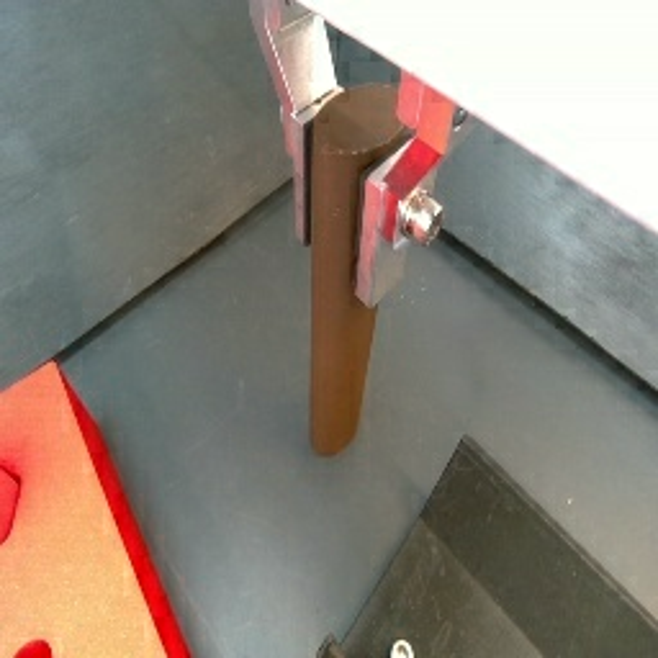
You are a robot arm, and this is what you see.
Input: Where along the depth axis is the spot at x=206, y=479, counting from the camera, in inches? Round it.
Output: 9 inches
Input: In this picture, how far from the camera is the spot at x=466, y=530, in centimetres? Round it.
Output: 20 centimetres
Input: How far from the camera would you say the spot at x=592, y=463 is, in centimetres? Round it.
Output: 23 centimetres
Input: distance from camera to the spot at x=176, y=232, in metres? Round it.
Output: 0.29 metres
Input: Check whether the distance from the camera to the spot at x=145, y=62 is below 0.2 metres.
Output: No
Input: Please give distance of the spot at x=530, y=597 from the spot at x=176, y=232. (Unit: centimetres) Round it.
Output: 27 centimetres
